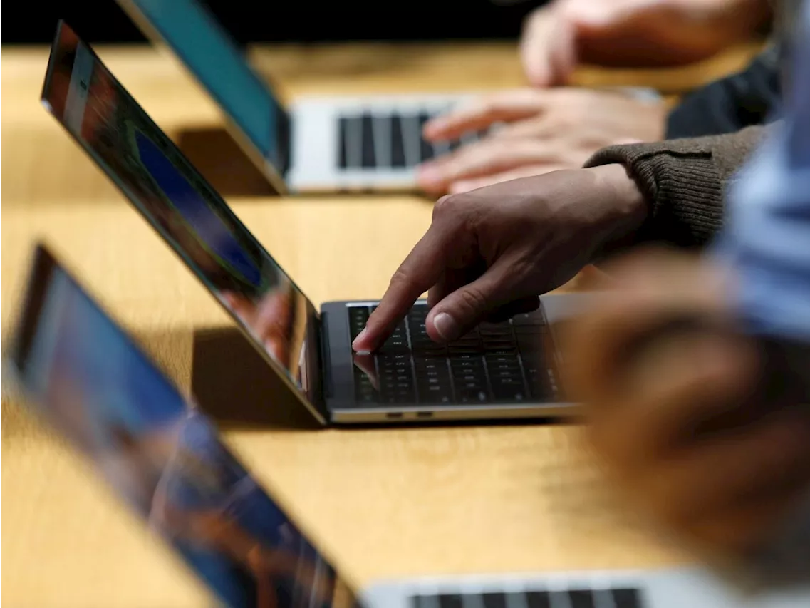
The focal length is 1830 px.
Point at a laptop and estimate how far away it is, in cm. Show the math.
Location: (279, 303)
Opposite edges: (42, 98), (553, 416)
Size in pixels = √((553 − 42)² + (416 − 98)²) = 602 px
True size ≈ 34.4 cm
Depth = focal length × true size / size in pixels = 1830 × 34.4 / 602 = 104.6 cm
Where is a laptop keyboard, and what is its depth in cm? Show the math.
Location: (458, 364)
Opposite edges: (355, 364), (553, 363)
Size in pixels = √((553 − 355)² + (364 − 363)²) = 198 px
True size ≈ 11.5 cm
Depth = focal length × true size / size in pixels = 1830 × 11.5 / 198 = 106.3 cm
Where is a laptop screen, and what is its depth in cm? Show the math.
Location: (187, 214)
Opposite edges: (53, 49), (324, 419)
Size in pixels = √((324 − 53)² + (419 − 49)²) = 459 px
True size ≈ 25.9 cm
Depth = focal length × true size / size in pixels = 1830 × 25.9 / 459 = 103.3 cm
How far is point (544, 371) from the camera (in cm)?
106.2
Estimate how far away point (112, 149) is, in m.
0.998
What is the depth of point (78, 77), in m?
1.006
